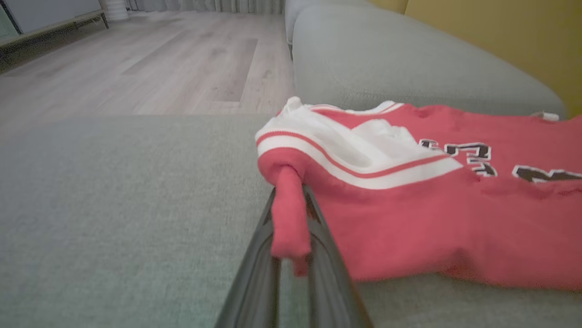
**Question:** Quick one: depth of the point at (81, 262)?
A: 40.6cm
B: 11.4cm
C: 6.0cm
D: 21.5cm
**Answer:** B: 11.4cm

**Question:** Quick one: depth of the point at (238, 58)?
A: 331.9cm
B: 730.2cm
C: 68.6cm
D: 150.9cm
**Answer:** D: 150.9cm

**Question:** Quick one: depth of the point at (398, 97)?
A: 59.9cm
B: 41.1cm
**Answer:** B: 41.1cm

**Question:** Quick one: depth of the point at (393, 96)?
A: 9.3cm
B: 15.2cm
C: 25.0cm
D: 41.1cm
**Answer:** D: 41.1cm

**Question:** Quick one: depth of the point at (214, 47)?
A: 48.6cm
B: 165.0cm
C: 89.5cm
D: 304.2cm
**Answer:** B: 165.0cm

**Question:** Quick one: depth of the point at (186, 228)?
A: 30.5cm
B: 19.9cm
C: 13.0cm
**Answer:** C: 13.0cm

